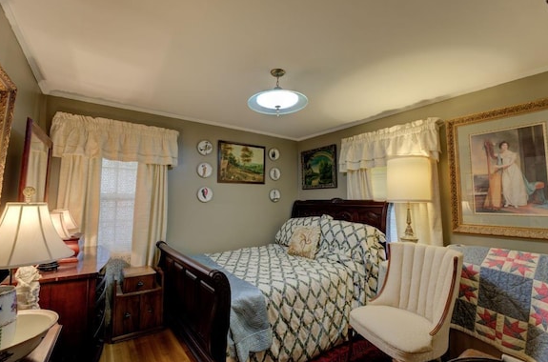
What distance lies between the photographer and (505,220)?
2.18m

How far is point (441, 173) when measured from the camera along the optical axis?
2615 mm

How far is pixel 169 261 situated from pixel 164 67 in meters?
1.83

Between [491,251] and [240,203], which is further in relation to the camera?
[240,203]

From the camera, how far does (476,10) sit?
1.43 m

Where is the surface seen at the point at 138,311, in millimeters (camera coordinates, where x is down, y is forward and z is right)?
(1266, 2488, -1315)

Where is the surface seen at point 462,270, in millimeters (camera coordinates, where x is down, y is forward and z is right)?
(699, 1994, 1481)

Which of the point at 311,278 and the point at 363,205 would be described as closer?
the point at 311,278

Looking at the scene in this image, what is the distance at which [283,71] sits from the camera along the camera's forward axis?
2.06 m

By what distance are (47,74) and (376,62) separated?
8.87 ft

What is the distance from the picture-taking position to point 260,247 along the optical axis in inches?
141

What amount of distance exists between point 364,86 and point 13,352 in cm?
268

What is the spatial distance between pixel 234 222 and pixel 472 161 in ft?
9.16

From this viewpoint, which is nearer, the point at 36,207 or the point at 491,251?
the point at 36,207

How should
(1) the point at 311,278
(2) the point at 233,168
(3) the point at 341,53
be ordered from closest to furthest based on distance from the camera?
1. (3) the point at 341,53
2. (1) the point at 311,278
3. (2) the point at 233,168

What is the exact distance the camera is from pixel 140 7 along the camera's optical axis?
1.42 meters

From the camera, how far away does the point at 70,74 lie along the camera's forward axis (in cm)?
217

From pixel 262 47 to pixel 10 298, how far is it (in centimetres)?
180

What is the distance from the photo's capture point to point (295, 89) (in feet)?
7.78

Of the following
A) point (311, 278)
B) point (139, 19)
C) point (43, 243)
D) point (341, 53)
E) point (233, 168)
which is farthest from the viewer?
point (233, 168)

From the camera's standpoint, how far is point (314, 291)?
2.17 m

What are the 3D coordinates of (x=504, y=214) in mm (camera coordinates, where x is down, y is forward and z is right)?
(291, 2188, 1985)

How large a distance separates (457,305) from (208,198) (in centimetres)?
278
